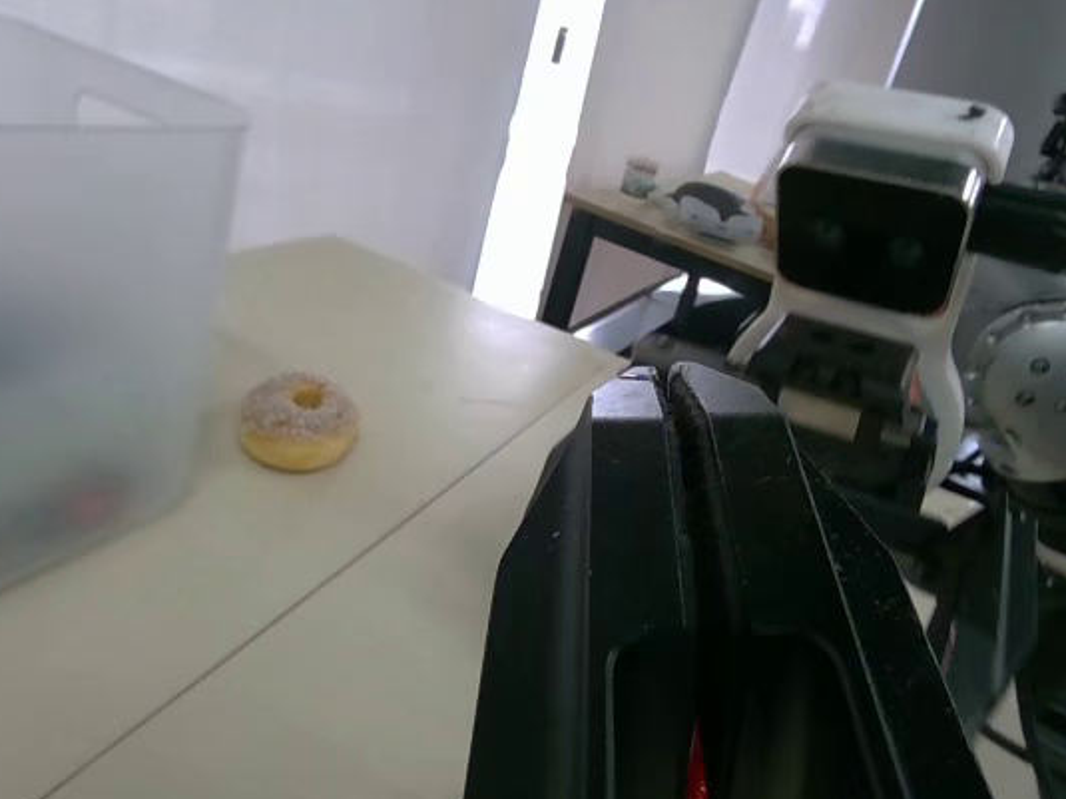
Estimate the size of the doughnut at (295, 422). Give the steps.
Physical size ≈ 7.4 cm
Edge pixels: (240, 422), (359, 422)
Size in the image = 359 − 240 = 119 px
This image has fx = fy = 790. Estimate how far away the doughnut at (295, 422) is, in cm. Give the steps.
Distance from the camera = focal length × physical size / size in the image = 790 × 7.4 / 119 = 49.1 cm
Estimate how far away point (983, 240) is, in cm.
16.7
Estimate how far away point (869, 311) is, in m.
0.19
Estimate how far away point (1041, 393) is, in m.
0.25
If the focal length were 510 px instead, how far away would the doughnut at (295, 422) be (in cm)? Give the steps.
Distance from the camera = focal length × physical size / size in the image = 510 × 7.4 / 119 = 31.7 cm
